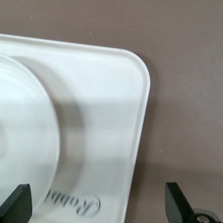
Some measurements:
At what distance from the camera does the tray at (100, 115) appear?

Approximately 24.1 centimeters

need distance the plate at (1, 97) to the tray at (100, 115)

Approximately 12.7 centimeters

Determine the distance from the surface at (17, 108) to the surface at (46, 216).

Approximately 12.9 centimeters

